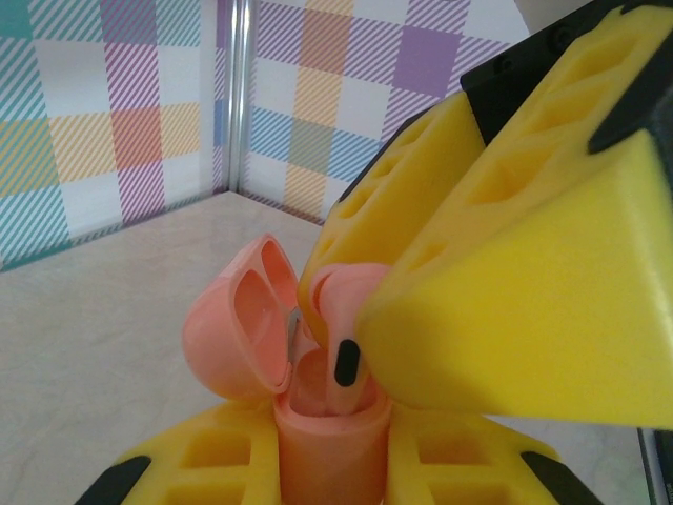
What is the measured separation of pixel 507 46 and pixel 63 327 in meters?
0.654

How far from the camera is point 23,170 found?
1.661 feet

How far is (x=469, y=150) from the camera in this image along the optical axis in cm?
9.4

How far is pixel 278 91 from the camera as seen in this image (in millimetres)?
757

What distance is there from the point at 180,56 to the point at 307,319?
71.2cm

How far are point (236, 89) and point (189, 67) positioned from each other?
3.97 inches

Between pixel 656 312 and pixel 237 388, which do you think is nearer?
pixel 656 312

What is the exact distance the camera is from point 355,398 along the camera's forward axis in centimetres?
6.6

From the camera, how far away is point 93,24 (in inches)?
20.62

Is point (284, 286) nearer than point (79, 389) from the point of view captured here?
Yes

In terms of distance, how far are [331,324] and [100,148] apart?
0.640 metres

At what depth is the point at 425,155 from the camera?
8.8 cm

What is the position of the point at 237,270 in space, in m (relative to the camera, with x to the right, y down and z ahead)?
(-0.017, 0.003, 0.075)

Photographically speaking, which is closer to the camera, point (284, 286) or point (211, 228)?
point (284, 286)

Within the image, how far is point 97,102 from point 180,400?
1.410 ft

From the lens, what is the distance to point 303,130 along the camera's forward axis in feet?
2.504

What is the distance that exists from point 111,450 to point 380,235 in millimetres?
345

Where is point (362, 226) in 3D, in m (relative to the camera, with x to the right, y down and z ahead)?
(0.006, -0.005, 0.081)

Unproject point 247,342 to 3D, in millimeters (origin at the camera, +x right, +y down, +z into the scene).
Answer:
(-13, 14, 63)

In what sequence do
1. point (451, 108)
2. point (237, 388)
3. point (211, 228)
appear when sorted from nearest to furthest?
point (237, 388) < point (451, 108) < point (211, 228)

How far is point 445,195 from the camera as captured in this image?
0.296 ft

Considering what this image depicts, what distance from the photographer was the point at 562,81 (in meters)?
0.062

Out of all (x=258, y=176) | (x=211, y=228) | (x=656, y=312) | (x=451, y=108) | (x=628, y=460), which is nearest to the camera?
(x=656, y=312)
